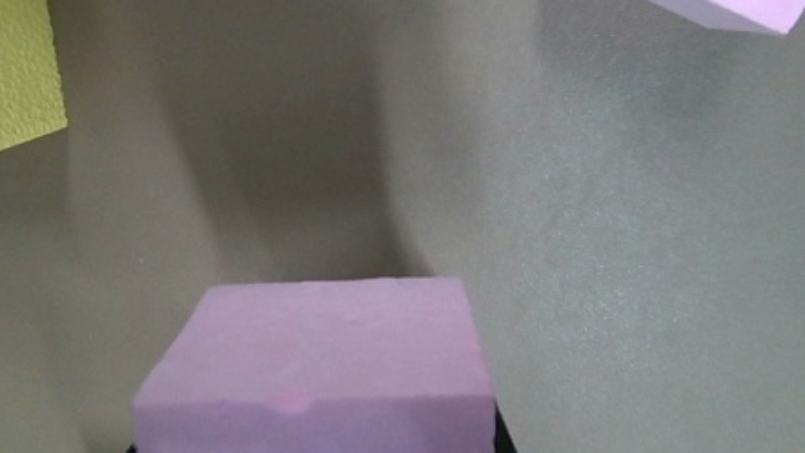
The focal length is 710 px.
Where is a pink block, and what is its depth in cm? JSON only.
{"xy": [314, 417], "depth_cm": 11.7}
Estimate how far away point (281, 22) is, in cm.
24.6
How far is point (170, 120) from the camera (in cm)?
25.7
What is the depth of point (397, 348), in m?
0.138
